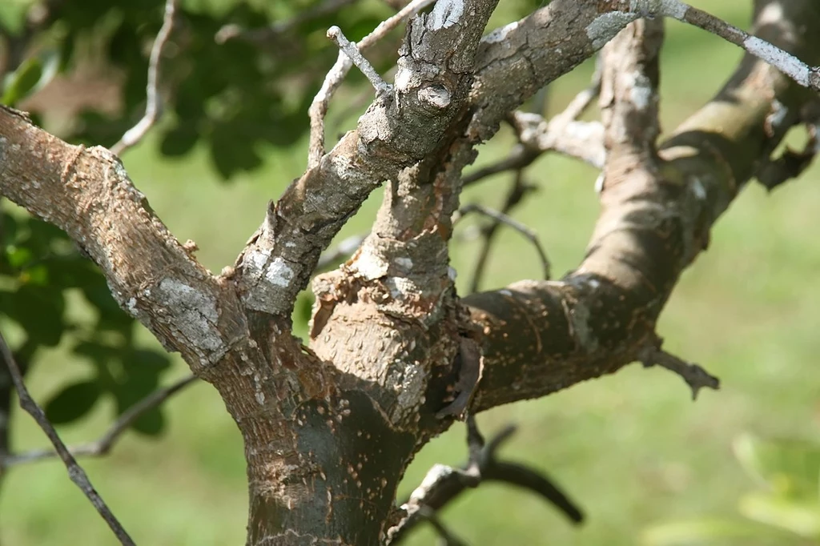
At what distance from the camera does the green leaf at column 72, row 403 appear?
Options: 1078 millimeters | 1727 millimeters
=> 1078 millimeters
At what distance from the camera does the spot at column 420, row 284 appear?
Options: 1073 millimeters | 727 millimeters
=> 727 millimeters
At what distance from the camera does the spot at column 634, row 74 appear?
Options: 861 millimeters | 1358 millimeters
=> 861 millimeters
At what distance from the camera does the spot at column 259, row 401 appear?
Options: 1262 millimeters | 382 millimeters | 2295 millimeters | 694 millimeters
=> 694 millimeters
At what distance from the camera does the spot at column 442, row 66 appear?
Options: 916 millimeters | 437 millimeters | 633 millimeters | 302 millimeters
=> 633 millimeters
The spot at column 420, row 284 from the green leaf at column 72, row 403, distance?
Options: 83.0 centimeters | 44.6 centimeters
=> 44.6 centimeters
